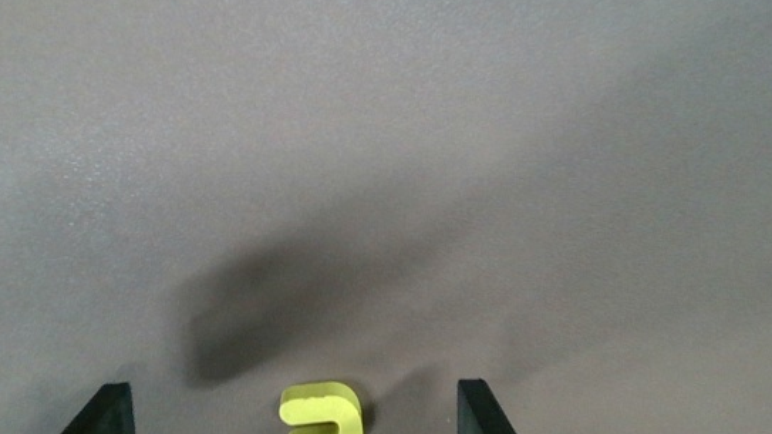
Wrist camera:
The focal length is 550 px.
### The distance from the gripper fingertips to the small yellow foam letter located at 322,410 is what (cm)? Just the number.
1.0

